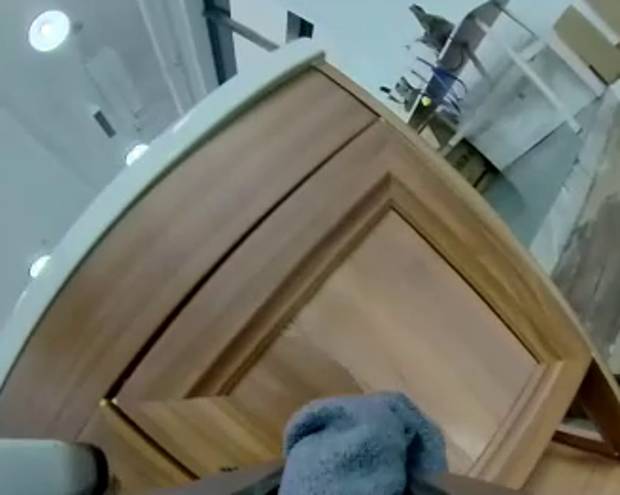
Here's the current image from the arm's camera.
**How far back from the lens is the cloth at column 356, row 475? Measure in millimeters.**
Maybe 53 mm.

**How far away from the viewer does the panelled door at column 375, row 297 sit? Measure in millimeters.**
About 185 mm.

**Range to the surface at column 492, row 303? Measure in millimeters.**
188 mm.

**I'm trying to tell which is farther from the camera, the surface at column 142, row 412 or the surface at column 516, row 170.**
The surface at column 516, row 170 is further away.

